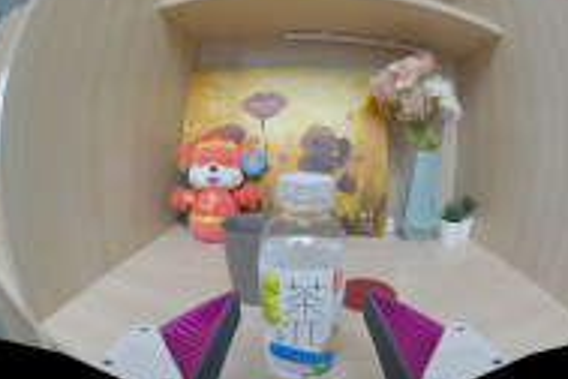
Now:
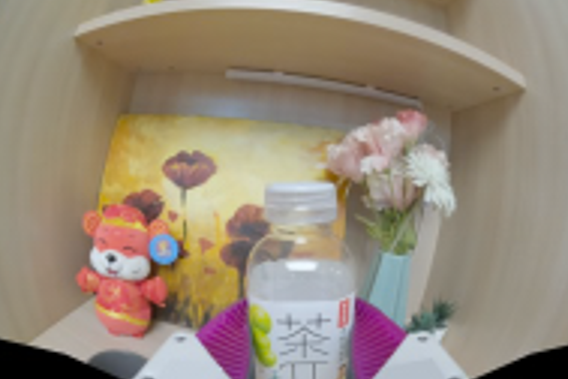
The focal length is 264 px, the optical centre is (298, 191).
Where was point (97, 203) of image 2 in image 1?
[180, 141]
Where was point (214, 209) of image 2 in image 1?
[289, 131]
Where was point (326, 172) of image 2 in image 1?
[369, 99]
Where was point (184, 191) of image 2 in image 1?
[263, 120]
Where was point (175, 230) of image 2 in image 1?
[259, 149]
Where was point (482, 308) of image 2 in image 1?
[496, 195]
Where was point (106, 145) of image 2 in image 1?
[185, 96]
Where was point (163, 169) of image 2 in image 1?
[242, 107]
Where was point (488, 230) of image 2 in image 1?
[490, 136]
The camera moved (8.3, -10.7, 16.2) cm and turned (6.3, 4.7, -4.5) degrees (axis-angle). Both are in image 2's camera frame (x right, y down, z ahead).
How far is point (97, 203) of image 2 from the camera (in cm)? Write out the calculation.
In image 1: (180, 141)
Lens distortion: too large to triangulate
Depth ≈ 43.3 cm
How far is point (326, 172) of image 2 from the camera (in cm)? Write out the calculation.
In image 1: (369, 99)
Lens distortion: too large to triangulate
Depth ≈ 46.5 cm
